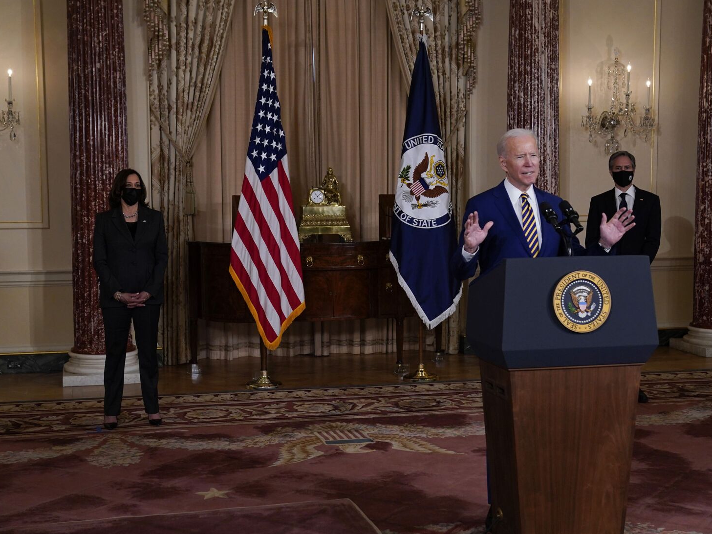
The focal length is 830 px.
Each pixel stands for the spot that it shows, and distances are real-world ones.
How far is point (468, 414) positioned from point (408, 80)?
384cm

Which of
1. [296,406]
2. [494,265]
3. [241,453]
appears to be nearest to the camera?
[494,265]

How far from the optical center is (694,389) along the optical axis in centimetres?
648

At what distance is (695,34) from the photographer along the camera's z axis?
8752mm

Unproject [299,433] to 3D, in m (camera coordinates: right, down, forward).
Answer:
(-0.36, 1.05, 5.25)

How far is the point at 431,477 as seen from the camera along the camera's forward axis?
432 cm

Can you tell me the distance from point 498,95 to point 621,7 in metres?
1.67

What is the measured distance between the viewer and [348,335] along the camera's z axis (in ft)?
27.7

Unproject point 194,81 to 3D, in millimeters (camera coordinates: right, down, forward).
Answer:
(-1502, -1726, 7715)

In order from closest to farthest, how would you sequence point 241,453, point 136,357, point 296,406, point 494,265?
1. point 494,265
2. point 241,453
3. point 296,406
4. point 136,357

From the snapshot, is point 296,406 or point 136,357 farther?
point 136,357

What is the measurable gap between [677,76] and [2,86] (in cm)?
669

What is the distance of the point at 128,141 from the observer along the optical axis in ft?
24.9

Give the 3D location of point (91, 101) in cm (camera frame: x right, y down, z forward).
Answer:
(-217, -136, 679)

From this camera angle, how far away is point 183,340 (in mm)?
7804

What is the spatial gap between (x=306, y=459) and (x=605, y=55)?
19.2ft

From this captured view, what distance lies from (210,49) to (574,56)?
3.70m

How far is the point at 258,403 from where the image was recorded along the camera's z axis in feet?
20.1

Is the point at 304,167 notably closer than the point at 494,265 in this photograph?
No

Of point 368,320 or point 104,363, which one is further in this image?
point 368,320

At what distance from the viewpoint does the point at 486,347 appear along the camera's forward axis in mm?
3012

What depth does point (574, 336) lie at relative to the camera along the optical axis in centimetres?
287

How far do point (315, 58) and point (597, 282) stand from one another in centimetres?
584
